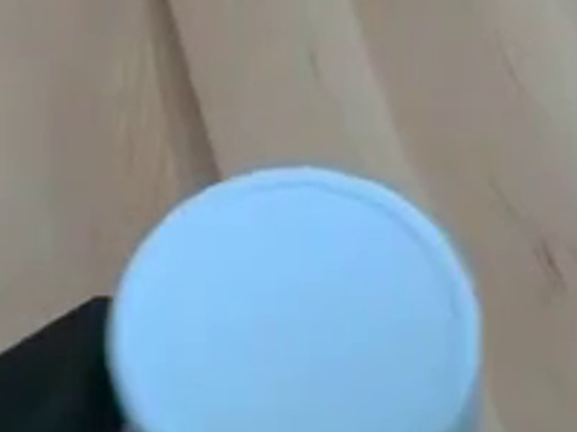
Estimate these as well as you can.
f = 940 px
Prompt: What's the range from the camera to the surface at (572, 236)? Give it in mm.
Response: 174 millimeters.

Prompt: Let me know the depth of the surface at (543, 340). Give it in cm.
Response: 16.3 centimeters.

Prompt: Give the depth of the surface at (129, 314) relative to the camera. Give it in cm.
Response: 9.1 centimeters.

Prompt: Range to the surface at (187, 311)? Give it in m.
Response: 0.090 meters.

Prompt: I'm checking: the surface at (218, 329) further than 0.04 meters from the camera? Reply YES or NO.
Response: YES.

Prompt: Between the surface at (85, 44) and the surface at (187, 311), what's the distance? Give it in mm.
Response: 125 millimeters.

